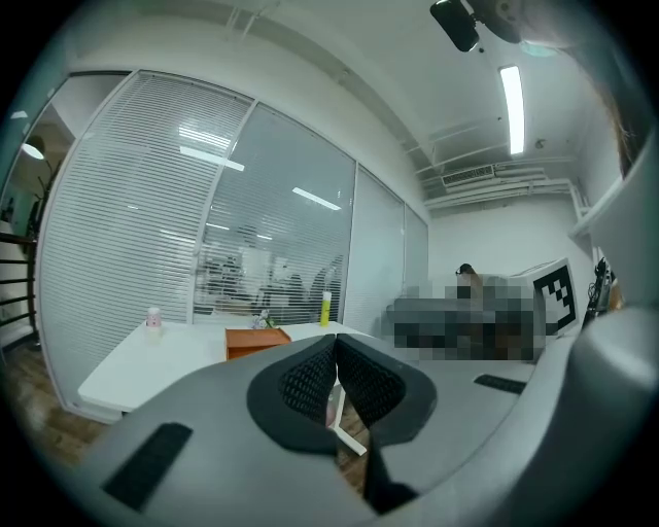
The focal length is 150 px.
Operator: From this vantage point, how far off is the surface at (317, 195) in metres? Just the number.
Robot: 1.16
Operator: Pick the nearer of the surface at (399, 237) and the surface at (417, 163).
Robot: surface at (399, 237)
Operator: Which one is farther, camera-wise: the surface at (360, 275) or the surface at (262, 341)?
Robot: surface at (360, 275)
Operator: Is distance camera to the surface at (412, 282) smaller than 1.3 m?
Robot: No.
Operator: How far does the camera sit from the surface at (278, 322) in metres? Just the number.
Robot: 0.95
